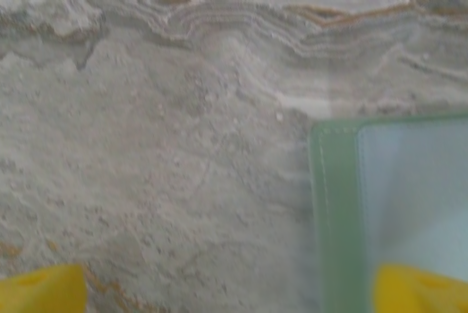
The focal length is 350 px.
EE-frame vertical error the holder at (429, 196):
0.013 metres up.
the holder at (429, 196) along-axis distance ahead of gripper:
0.023 metres.
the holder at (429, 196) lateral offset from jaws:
0.062 metres to the right.
